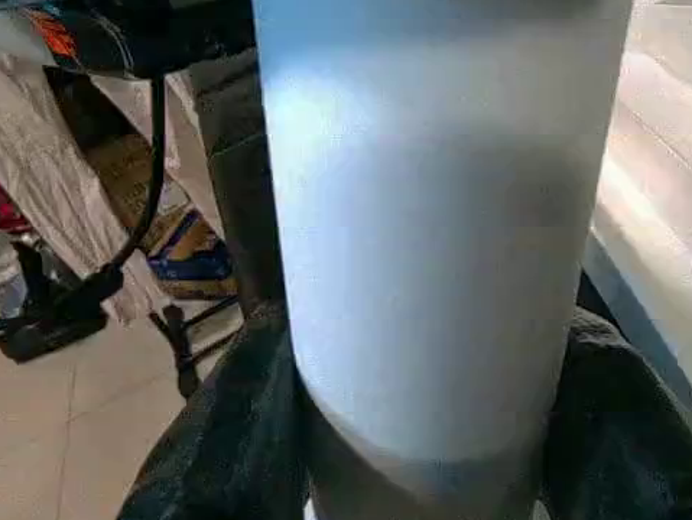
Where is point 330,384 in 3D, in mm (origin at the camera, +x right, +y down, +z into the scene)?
(-2, 18, 79)

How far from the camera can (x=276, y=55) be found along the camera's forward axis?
6.9 cm

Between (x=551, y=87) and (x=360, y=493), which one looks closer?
(x=551, y=87)

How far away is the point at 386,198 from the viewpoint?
0.07 meters

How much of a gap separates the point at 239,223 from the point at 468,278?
0.29 meters

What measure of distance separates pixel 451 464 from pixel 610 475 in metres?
0.02

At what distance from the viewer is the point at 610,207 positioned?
0.23 meters

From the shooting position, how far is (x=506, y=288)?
0.07 meters

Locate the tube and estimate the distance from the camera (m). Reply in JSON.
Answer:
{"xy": [434, 215], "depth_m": 0.065}

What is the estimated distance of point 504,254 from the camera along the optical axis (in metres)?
0.07

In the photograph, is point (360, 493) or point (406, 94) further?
point (360, 493)

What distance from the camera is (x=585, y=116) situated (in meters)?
0.06

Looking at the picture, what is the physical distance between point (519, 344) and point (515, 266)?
0.01 metres

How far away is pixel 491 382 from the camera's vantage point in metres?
0.07

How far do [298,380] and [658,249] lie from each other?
6.90 inches

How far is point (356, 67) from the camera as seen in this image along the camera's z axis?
0.202 ft

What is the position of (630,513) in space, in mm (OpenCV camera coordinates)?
(34, 30, 65)
